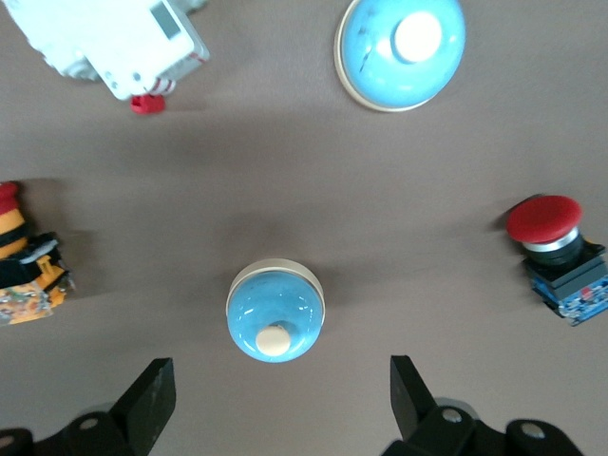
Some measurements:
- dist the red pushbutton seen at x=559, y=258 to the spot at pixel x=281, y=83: 18.6 cm
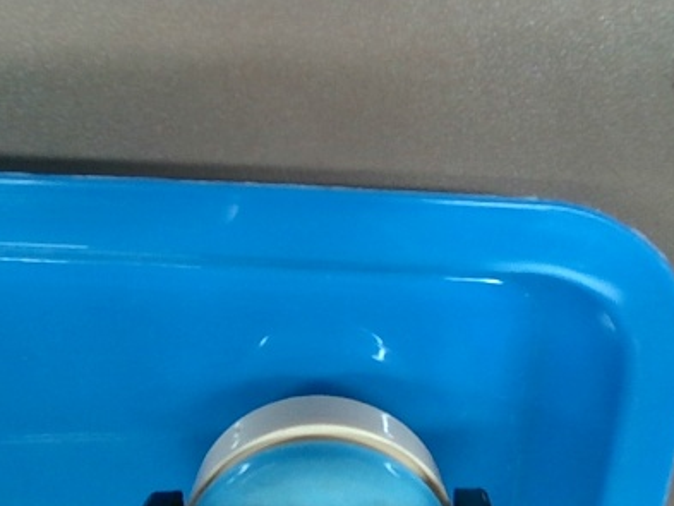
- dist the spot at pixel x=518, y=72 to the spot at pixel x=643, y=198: 4.2 cm
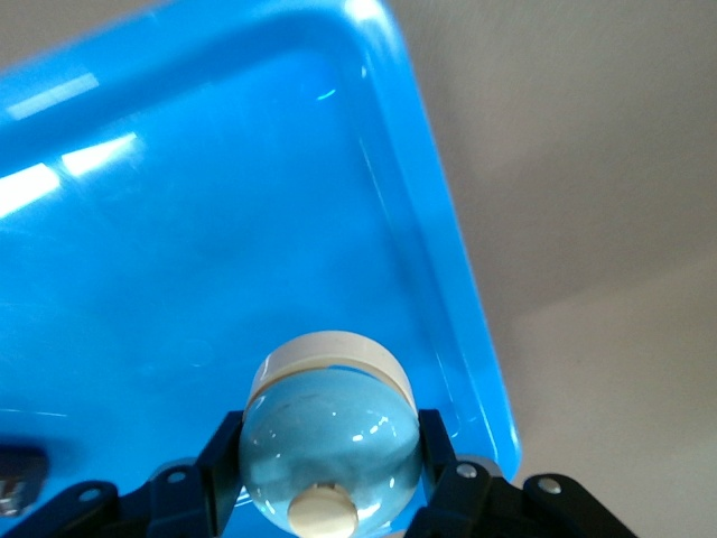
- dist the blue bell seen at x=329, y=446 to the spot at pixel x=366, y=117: 11.9 cm
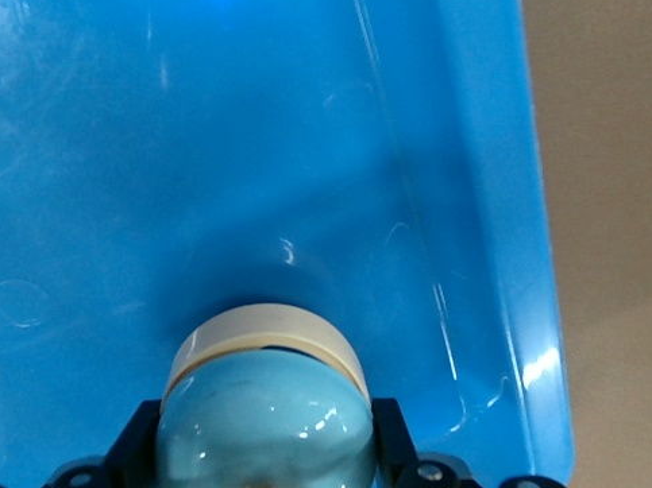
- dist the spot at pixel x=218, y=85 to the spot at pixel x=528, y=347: 10.2 cm
